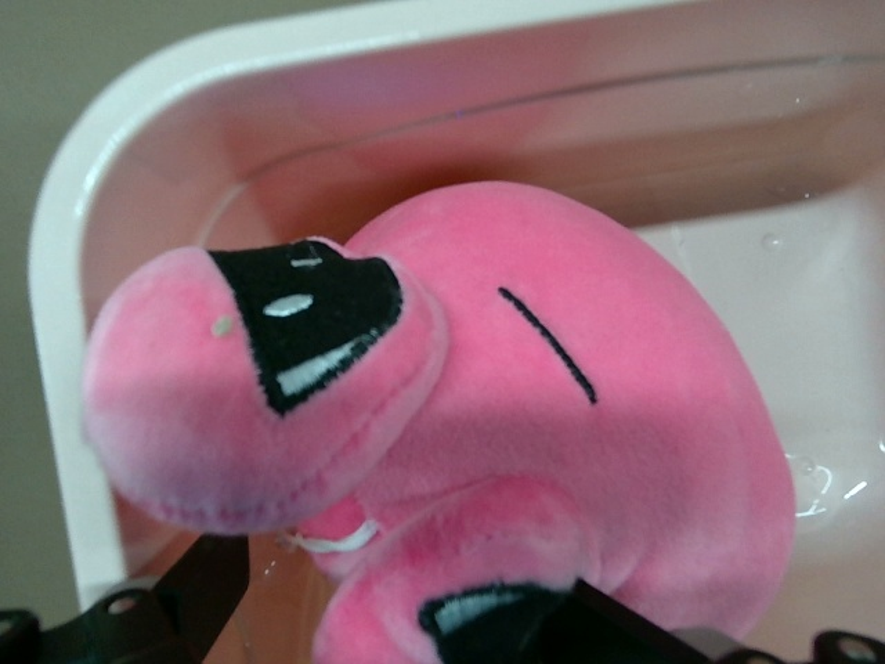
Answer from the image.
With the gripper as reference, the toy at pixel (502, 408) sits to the right.
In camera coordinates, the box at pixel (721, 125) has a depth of 210 millimetres.
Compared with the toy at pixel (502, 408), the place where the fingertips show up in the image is lower.
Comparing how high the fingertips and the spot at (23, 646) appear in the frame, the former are higher.
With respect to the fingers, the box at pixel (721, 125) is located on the right.
